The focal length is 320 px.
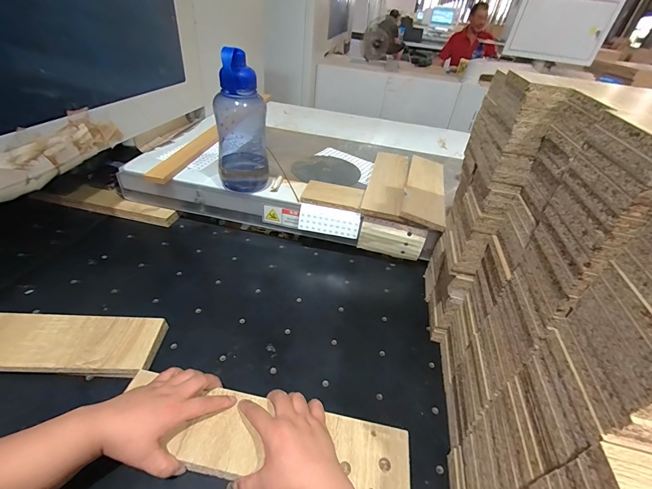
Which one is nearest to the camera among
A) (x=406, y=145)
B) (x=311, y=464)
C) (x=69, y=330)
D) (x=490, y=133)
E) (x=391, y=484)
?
(x=311, y=464)

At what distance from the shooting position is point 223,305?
583 mm

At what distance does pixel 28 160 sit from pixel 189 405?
20.40 inches

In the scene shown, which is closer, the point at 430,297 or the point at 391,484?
the point at 391,484

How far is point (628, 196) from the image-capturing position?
21.5cm

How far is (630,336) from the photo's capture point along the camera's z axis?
0.665 ft

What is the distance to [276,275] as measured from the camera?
2.191 ft

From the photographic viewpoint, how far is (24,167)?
0.540 metres

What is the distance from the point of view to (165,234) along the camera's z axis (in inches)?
29.40

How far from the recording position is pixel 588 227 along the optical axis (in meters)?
0.248

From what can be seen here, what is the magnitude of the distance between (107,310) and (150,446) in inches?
11.67

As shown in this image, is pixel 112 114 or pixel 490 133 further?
pixel 112 114

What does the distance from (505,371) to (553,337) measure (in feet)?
0.260

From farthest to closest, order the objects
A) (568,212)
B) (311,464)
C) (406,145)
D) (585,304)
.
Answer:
(406,145), (311,464), (568,212), (585,304)

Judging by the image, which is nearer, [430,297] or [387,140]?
[430,297]

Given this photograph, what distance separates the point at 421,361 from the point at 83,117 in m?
0.819

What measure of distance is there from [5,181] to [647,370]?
808 mm

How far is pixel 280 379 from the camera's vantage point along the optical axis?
1.571ft

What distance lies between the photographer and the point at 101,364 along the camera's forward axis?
45.0 cm

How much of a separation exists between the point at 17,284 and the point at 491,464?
2.620 ft

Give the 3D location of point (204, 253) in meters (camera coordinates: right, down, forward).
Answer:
(-0.272, 0.021, 0.704)

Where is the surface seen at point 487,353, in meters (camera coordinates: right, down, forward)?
(0.192, 0.131, 0.376)

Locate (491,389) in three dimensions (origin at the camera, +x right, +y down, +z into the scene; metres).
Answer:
(0.182, 0.160, 0.347)
